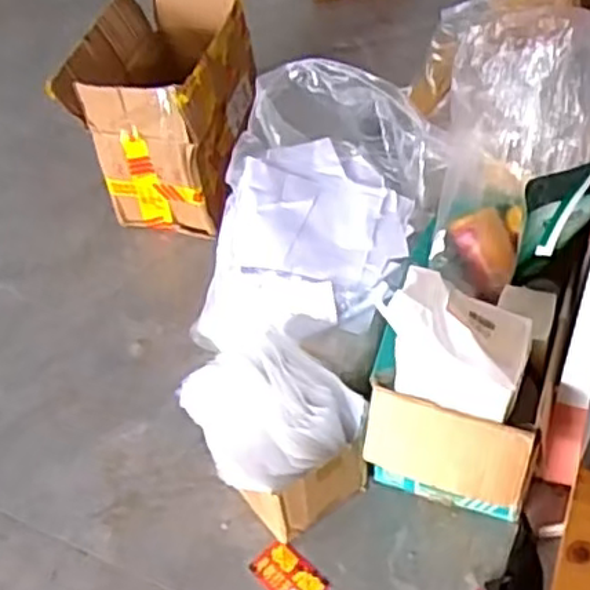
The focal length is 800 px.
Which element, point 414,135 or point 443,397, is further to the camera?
point 414,135

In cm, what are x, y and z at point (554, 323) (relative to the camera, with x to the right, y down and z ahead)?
(30.0, 3.2, 92.8)

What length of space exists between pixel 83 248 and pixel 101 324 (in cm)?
17.9

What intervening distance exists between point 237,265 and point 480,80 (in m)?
0.397

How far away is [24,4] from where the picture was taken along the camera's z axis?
6.397 feet

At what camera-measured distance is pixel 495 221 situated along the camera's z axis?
1.011 metres

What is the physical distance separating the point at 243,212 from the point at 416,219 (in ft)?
0.757

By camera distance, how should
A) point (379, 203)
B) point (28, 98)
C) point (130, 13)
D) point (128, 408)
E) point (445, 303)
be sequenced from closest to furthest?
1. point (445, 303)
2. point (379, 203)
3. point (128, 408)
4. point (130, 13)
5. point (28, 98)

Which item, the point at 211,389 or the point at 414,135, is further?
the point at 414,135

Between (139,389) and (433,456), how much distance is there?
1.589 feet

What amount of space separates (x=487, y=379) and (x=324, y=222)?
0.334 meters

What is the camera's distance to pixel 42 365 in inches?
47.35

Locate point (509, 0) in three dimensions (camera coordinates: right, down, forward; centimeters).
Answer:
(41.7, -57.3, 154.2)

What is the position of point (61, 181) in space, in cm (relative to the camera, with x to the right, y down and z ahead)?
(-41.7, -20.3, 142.0)

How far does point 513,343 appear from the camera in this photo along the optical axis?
2.680 ft

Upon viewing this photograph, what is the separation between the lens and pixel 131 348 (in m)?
1.214

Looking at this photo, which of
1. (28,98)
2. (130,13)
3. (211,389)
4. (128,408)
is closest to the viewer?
(211,389)

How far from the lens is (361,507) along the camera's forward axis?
1020 millimetres

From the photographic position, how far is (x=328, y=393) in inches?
36.35

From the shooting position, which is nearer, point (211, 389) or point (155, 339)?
point (211, 389)

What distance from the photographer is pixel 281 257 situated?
1.024 m

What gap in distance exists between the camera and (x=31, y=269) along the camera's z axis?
1.370 metres

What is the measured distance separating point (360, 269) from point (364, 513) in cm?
30.7
